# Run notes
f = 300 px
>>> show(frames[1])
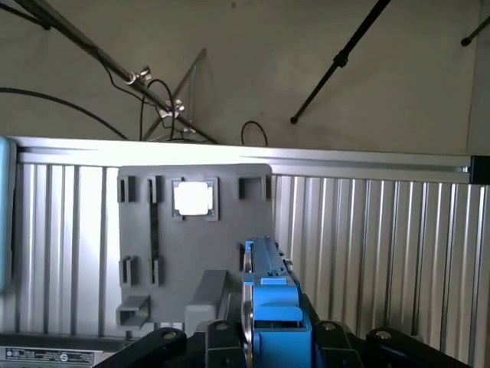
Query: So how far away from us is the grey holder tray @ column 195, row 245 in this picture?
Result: Around 0.41 metres.
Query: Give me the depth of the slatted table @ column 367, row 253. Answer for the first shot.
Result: Around 0.41 metres.
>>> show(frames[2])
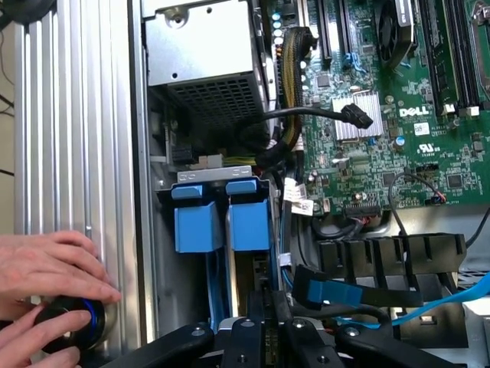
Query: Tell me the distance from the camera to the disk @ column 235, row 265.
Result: Around 0.18 metres.
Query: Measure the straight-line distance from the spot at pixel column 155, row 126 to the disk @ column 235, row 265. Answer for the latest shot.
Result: Around 0.10 metres.
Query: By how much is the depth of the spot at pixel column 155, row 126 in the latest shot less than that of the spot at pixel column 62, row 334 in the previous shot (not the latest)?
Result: 0.23 metres.
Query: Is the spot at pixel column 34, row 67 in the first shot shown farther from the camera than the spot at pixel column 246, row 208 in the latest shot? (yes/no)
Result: Yes.
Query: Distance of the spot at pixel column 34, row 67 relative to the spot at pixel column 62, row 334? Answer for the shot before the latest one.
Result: Around 1.25 metres.
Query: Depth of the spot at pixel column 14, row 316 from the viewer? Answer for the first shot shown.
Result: Around 0.42 metres.
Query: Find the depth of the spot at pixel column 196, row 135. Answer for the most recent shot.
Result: Around 0.23 metres.
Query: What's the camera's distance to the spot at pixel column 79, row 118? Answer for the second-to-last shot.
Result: Around 1.24 metres.
